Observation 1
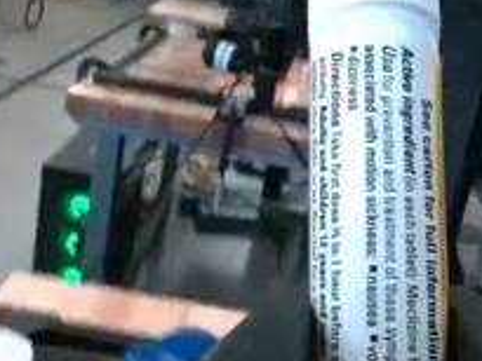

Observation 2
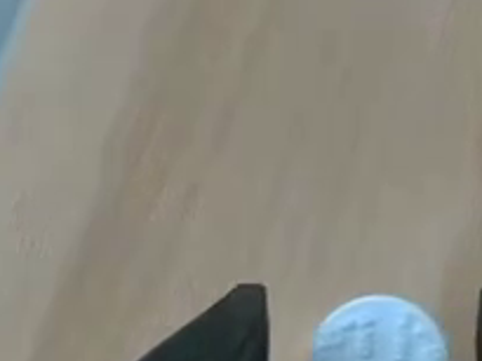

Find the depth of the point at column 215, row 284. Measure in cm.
That's 17.2 centimetres.
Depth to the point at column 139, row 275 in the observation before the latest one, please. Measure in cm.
Looks like 253.4 centimetres.
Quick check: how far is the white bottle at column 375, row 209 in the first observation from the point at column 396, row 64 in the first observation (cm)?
It comes to 2.0 centimetres.
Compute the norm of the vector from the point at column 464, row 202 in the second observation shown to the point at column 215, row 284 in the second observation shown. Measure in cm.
Roughly 6.0 centimetres.
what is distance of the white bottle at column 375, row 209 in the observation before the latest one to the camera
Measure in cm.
Its depth is about 9.8 centimetres.
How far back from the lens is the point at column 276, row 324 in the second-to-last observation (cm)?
It's about 9.0 centimetres away.
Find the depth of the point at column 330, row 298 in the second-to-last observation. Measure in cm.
Approximately 9.7 centimetres.
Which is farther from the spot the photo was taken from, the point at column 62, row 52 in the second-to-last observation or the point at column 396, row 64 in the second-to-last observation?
The point at column 62, row 52 in the second-to-last observation lies farther out.
